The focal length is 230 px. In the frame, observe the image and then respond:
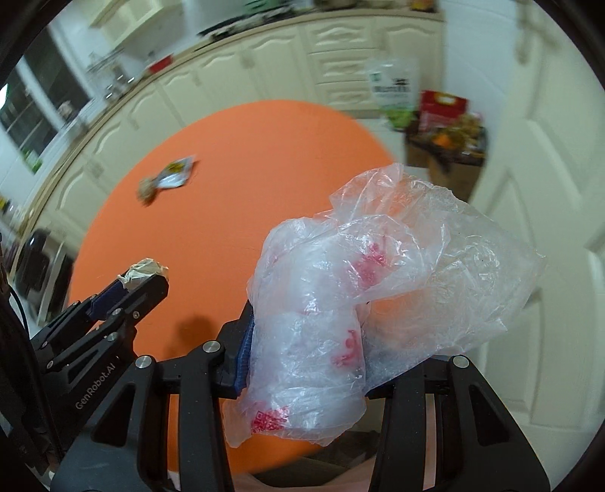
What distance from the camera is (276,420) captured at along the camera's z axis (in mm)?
62

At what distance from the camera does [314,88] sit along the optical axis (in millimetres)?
1328

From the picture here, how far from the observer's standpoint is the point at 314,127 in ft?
0.951

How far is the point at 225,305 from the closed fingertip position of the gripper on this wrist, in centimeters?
9.1

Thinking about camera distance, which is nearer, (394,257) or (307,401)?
(307,401)

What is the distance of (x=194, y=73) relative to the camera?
51.22 inches

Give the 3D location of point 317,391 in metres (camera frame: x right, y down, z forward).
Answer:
(0.006, 0.047, 0.067)

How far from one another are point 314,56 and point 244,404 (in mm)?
1632

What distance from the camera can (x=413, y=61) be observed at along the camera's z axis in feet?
3.046

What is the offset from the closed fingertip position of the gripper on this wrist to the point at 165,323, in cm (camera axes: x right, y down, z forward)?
(-13.4, 3.9, 6.8)

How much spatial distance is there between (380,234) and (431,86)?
1597 millimetres

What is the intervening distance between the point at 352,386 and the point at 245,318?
54 millimetres

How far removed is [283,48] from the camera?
3.564ft

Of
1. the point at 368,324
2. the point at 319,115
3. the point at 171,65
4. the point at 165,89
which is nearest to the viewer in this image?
the point at 368,324

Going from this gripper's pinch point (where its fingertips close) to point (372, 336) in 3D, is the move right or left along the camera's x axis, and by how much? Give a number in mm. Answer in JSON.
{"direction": "right", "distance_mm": 27}

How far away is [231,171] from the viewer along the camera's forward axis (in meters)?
0.285

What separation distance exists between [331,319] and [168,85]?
222.6cm

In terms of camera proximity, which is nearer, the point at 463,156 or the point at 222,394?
the point at 222,394

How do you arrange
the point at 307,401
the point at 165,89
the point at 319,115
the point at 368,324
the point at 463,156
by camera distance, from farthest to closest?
the point at 165,89, the point at 463,156, the point at 319,115, the point at 368,324, the point at 307,401

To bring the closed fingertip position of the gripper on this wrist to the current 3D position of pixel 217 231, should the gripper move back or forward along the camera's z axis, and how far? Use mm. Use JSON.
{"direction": "forward", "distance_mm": 108}

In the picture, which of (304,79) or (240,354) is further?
(304,79)

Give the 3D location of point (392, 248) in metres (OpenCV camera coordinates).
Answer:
(0.040, 0.000, 0.096)

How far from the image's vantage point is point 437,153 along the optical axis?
797 millimetres

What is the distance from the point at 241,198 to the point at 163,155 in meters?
0.285

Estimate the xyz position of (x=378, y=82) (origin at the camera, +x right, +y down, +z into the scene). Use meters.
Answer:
(0.478, -0.995, 1.090)

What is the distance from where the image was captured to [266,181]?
0.839 feet

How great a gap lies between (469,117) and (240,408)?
116.7cm
